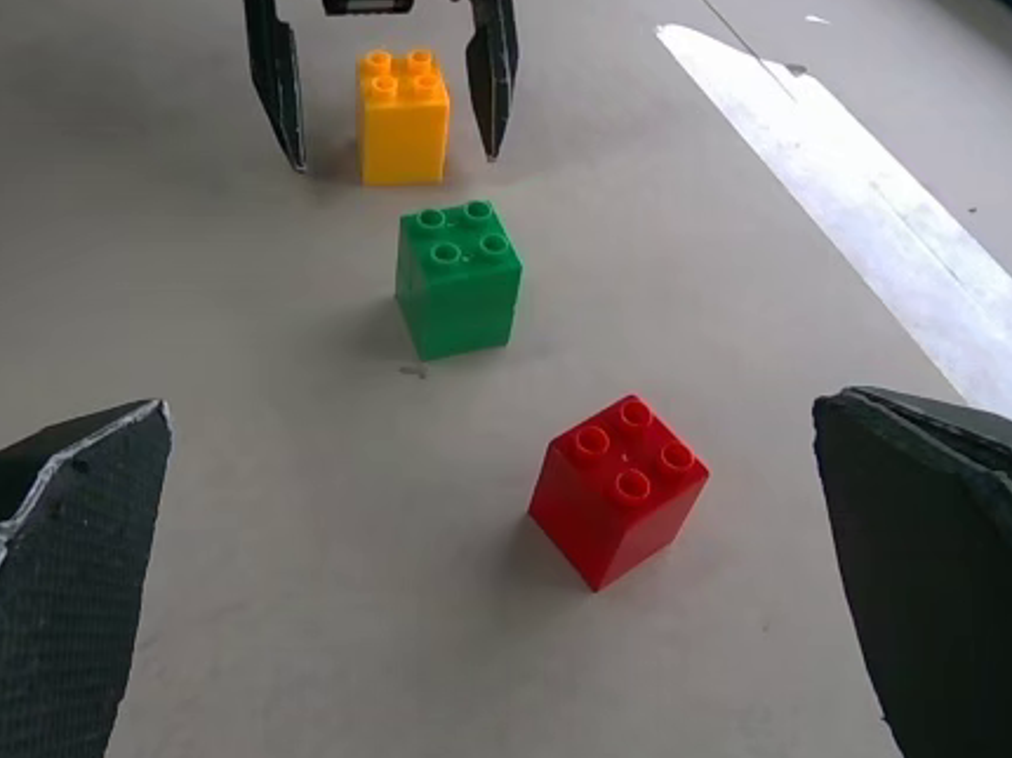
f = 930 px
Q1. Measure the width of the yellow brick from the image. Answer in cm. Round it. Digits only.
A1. 3

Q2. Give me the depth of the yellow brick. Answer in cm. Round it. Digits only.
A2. 33

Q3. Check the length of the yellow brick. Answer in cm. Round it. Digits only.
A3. 5

